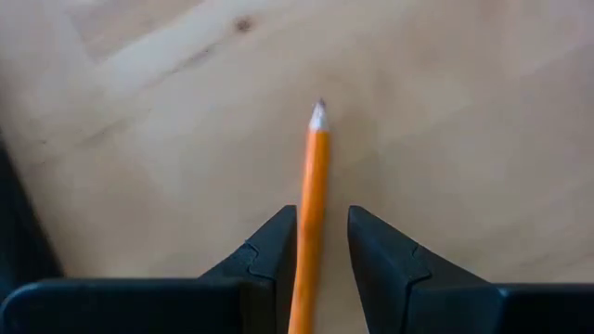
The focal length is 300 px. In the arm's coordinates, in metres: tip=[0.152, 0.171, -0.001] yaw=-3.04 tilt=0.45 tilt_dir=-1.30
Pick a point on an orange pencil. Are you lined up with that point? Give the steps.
Orange pencil: at (315, 176)
Where the gripper would land: (327, 220)
Offset right in the picture ≈ -0.004 m
Offset up in the picture ≈ 0.017 m
Picture right, in the arm's axes = (cos(yaw), sin(yaw)) = (cos(-3.04), sin(-3.04)) = (-0.995, -0.101)
Picture up, in the arm's axes = (-sin(yaw), cos(yaw)) = (0.101, -0.995)
Move = offset right × picture right + offset up × picture up = -0.004 × (-0.995, -0.101) + 0.017 × (0.101, -0.995) = (0.006, -0.017) m
Target = tip + move = (0.152, 0.171) + (0.006, -0.017) = (0.158, 0.154) m
Length of the move = √(0.006² + (-0.017)²) = 0.018 m
Lined up (within 0.02 m)? 0.018 < 0.02, so yes
